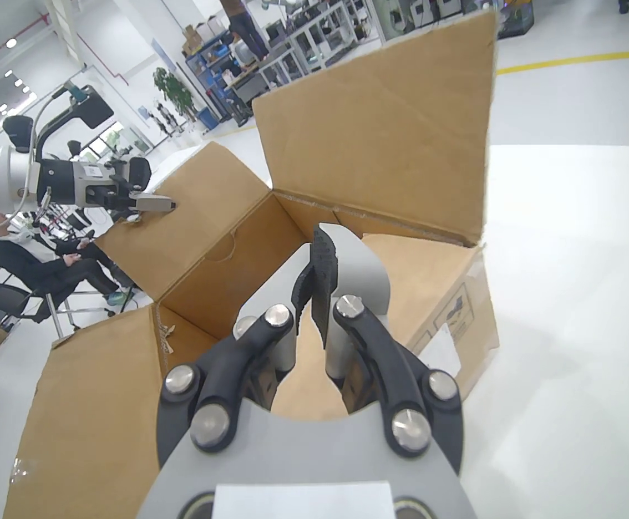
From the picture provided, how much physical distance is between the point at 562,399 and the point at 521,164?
0.326m

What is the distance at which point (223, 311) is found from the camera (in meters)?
0.413

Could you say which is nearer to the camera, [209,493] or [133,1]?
[209,493]

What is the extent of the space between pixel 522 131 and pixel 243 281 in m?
1.600

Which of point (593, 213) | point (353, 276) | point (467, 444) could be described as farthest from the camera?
point (593, 213)

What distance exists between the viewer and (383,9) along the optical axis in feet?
9.254

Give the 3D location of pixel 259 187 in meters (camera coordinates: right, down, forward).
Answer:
(-0.085, -0.106, 0.392)

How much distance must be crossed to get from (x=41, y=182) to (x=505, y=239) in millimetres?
566

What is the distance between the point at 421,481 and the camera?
0.173 ft

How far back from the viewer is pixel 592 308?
0.773 feet

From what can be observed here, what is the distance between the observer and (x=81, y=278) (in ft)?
6.865

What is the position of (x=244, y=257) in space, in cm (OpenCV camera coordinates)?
(-10.9, -0.2, 40.3)

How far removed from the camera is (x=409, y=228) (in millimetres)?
207

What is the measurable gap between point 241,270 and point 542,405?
378 mm

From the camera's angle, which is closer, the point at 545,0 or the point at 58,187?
the point at 58,187

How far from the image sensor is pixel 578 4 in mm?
1687

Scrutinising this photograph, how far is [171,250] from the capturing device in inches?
14.40

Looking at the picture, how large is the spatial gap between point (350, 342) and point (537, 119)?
1790 mm

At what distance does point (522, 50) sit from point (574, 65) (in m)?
0.516

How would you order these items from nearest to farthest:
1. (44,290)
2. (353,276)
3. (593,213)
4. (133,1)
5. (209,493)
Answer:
(209,493)
(353,276)
(593,213)
(44,290)
(133,1)

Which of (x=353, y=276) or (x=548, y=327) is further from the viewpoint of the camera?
(x=548, y=327)

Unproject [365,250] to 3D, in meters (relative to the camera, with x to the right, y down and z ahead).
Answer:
(0.018, -0.003, 0.100)

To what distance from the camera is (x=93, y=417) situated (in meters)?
0.215
